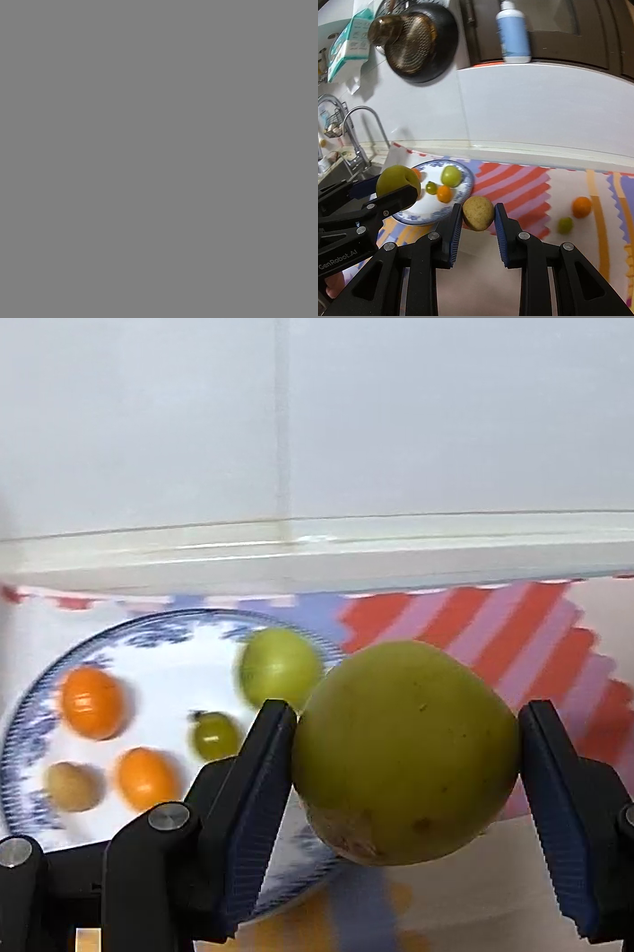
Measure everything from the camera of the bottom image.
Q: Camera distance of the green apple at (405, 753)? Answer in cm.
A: Close to 10.0 centimetres.
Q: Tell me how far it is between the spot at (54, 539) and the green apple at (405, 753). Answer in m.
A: Estimated: 0.347 metres.
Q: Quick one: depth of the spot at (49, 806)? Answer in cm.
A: 25.7 centimetres, roughly.
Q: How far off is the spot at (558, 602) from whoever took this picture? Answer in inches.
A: 15.0 inches, roughly.
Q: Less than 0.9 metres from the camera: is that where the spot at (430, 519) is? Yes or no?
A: Yes.
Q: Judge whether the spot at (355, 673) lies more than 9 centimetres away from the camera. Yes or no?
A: Yes.
